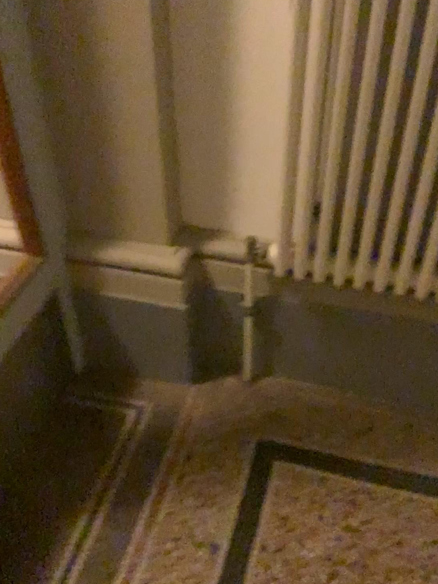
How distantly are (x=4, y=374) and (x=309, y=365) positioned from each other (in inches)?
31.1

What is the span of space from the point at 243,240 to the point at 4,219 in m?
0.60

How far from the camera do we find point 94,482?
155cm

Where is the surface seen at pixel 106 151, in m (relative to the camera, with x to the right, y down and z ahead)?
(-0.25, -0.31, 1.44)

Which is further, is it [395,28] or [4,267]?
[4,267]

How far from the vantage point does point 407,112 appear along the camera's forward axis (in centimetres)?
117

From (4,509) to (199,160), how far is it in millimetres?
924

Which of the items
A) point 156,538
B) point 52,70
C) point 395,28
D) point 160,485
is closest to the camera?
point 395,28

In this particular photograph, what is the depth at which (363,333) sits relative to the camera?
1634 millimetres

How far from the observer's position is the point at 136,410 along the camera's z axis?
173 cm

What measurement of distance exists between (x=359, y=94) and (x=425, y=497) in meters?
0.95

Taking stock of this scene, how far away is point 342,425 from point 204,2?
3.51ft

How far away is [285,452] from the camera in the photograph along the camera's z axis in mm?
1617

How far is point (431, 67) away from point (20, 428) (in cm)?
120

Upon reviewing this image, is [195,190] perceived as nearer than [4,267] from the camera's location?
Yes

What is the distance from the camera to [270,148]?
1438 mm

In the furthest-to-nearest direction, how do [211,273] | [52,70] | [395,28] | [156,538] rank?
[211,273], [156,538], [52,70], [395,28]

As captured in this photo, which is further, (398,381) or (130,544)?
(398,381)

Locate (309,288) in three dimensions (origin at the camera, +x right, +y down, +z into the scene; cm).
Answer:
(22, -1, 158)

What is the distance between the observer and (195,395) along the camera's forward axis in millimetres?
1763

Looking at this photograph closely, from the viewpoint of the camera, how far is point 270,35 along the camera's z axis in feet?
4.19

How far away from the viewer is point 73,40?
1.29 meters

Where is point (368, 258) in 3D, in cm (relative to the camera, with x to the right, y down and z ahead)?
(34, -8, 145)
